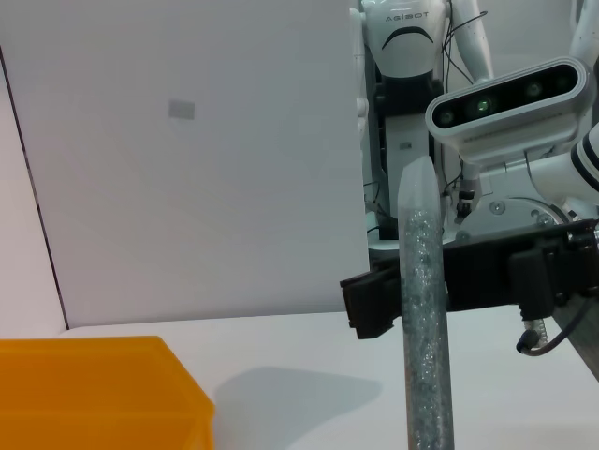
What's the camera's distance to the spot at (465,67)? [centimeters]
218.1 centimeters
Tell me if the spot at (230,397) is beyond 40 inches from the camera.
No
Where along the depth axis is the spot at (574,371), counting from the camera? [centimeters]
52.8 centimeters
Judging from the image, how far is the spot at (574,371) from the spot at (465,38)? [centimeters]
179.9 centimeters
